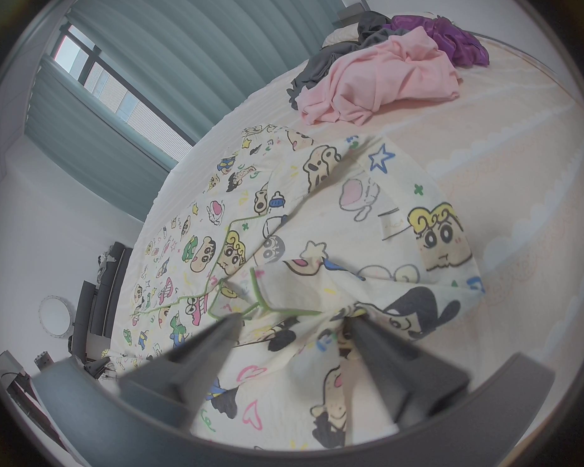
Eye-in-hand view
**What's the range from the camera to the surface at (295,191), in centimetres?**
14.9 cm

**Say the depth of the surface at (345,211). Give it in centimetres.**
12.8 cm

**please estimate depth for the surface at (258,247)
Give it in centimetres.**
15.2 cm

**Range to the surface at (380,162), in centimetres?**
11.7 cm

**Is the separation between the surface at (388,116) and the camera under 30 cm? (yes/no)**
yes

